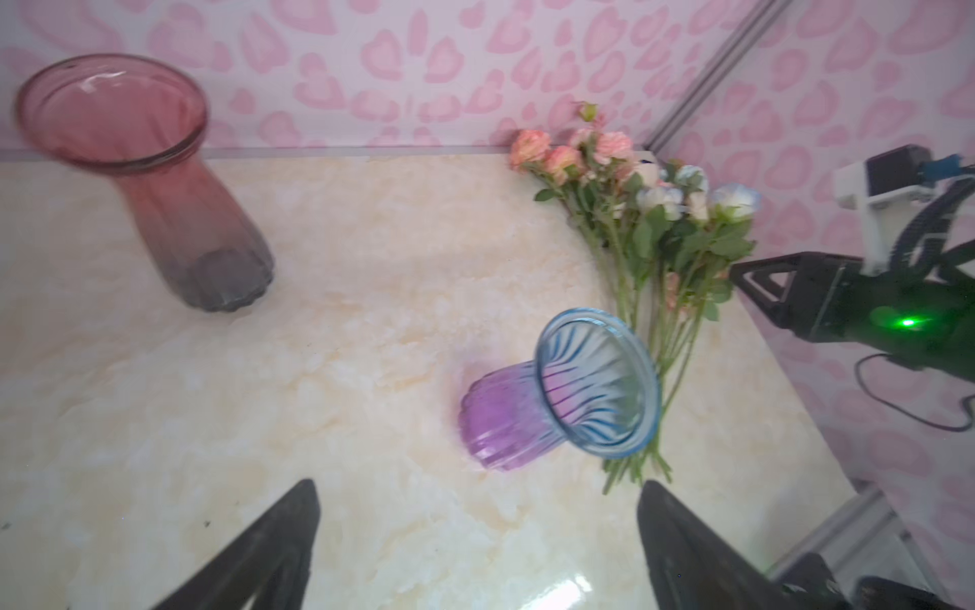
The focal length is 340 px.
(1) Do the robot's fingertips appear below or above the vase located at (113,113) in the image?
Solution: Below.
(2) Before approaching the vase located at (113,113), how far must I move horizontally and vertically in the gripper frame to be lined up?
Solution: Left 26 centimeters / up 9 centimeters.
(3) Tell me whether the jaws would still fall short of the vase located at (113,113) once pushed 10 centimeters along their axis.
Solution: Yes.
